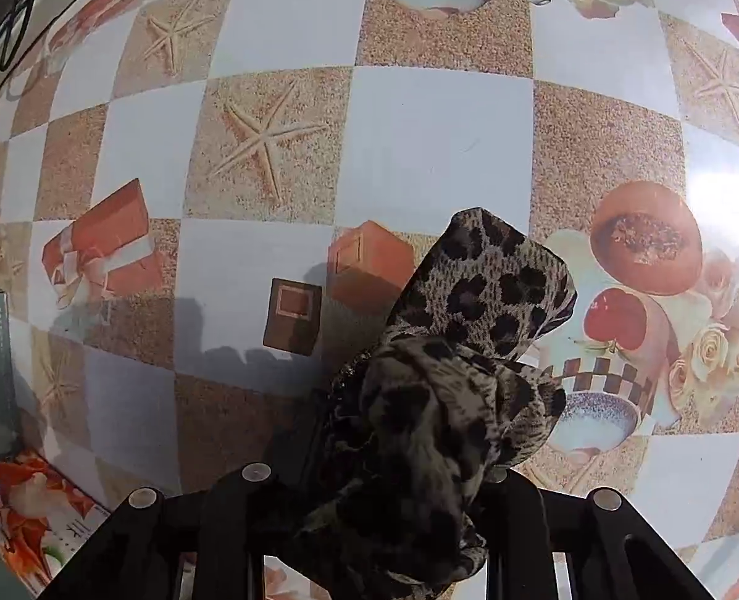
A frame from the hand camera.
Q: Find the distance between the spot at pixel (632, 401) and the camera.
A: 114 millimeters
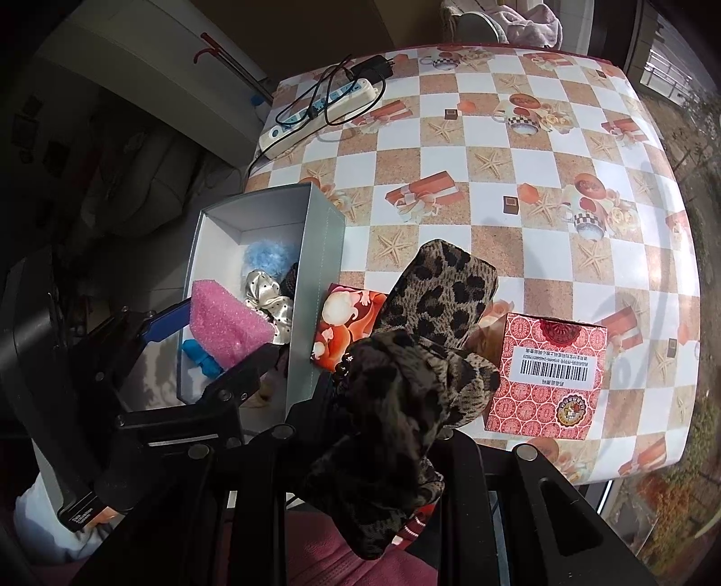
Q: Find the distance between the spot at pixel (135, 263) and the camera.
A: 1630 millimeters
